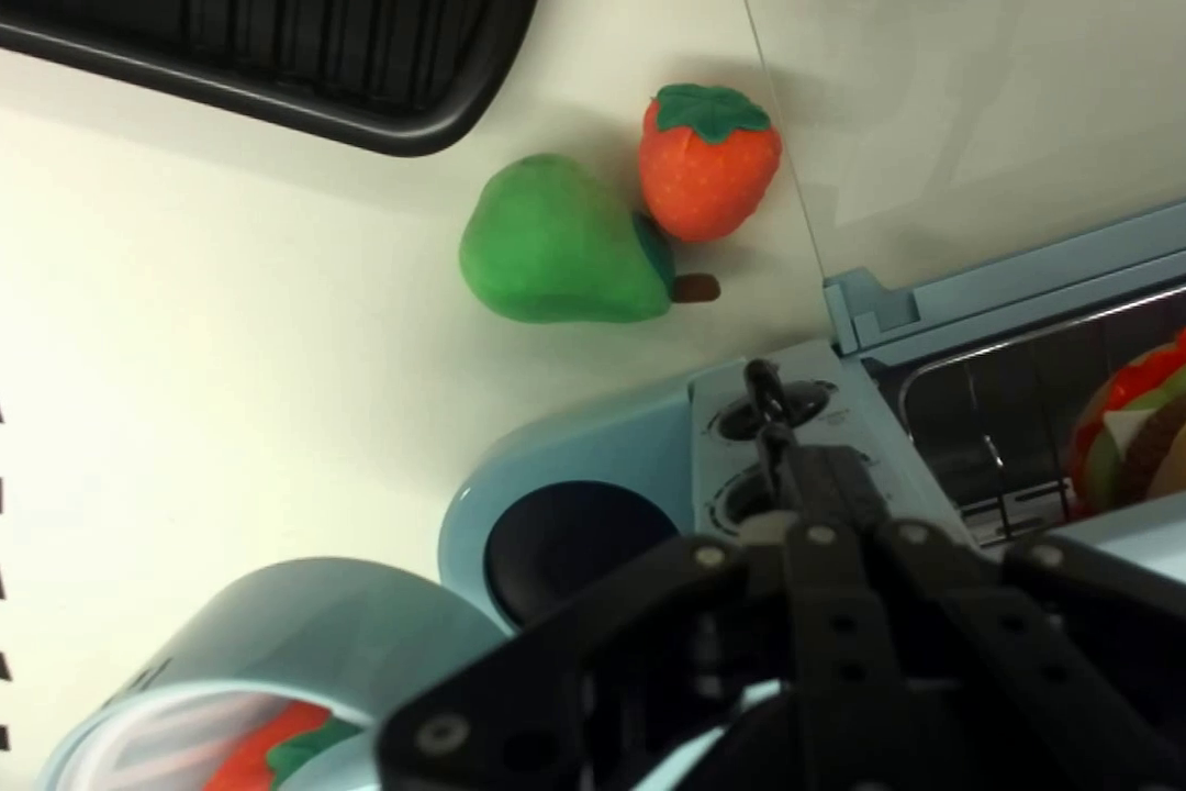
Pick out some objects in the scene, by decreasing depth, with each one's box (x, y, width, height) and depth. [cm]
- green toy pear: [459, 154, 216, 169]; 27.7 cm
- red toy strawberry: [639, 83, 143, 159]; 27.5 cm

